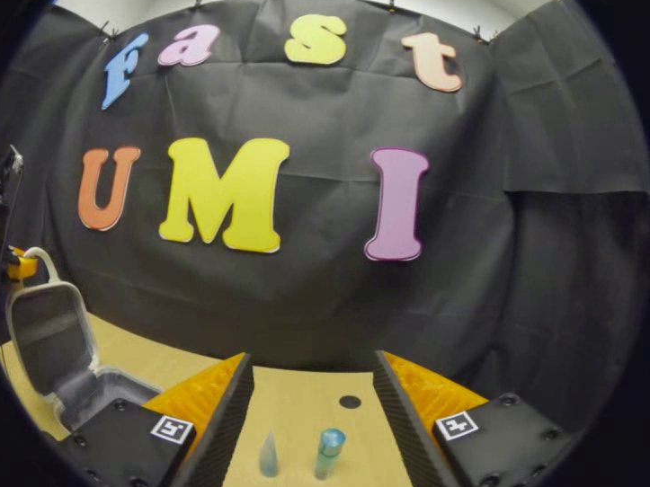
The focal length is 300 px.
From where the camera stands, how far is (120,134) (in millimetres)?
767

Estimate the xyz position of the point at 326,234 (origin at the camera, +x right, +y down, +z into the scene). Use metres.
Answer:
(0.006, -0.027, 0.772)

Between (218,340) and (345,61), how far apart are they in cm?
106.1

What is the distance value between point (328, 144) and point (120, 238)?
737 mm

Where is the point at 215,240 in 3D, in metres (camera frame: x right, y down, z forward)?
(-0.305, -0.012, 0.786)

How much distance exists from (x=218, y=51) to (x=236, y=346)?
1.09 m

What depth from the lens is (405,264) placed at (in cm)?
80.9

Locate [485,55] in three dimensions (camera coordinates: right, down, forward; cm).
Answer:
(62.4, -81.3, 77.2)

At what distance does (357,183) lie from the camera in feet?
2.52

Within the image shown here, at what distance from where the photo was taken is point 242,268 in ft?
2.58

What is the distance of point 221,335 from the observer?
0.82 metres

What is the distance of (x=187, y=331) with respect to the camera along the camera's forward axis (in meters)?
0.82

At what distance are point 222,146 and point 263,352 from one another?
0.70 meters

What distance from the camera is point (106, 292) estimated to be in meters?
0.81

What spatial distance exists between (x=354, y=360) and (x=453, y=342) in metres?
0.33

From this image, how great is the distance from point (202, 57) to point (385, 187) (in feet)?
2.59

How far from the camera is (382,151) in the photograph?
2.480ft

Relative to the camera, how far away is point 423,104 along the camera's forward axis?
0.76m
